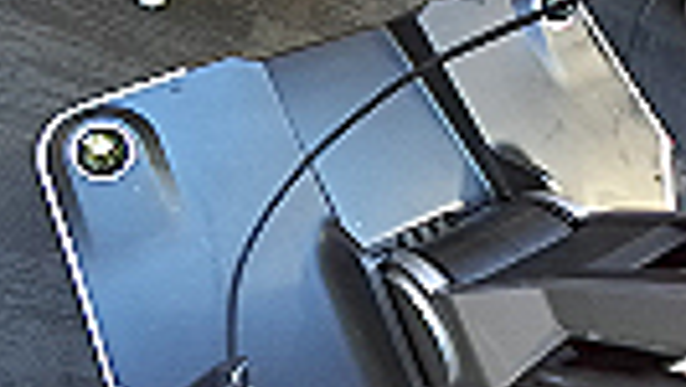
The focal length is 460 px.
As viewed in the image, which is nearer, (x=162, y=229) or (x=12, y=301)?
(x=162, y=229)

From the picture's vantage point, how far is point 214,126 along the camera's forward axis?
41.3cm

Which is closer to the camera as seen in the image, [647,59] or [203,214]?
[203,214]

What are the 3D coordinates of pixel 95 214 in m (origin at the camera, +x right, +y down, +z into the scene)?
(-0.205, 0.017, 0.367)

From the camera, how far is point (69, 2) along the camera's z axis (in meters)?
0.650

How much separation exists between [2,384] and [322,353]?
0.468m

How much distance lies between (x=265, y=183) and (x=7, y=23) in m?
0.519

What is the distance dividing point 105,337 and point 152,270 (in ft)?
0.201

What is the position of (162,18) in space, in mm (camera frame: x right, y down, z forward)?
(-279, -271, 689)

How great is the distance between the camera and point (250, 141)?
1.375 feet

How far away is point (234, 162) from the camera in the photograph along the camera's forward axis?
16.13 inches

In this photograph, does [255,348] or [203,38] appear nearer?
[255,348]

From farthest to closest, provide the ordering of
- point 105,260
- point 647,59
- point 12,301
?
point 647,59 → point 12,301 → point 105,260

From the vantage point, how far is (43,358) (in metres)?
0.572

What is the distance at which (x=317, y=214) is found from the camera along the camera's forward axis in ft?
1.346

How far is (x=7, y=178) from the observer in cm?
59.1

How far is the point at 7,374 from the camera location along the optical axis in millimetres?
558

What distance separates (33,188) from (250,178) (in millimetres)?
389

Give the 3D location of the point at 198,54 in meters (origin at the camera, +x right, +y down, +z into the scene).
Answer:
(-0.223, -0.215, 0.695)

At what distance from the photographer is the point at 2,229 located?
57.9cm

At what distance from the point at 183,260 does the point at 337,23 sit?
0.548 m

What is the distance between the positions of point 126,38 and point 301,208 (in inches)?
18.08

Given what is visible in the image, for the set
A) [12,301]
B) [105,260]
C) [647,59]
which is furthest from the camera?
[647,59]
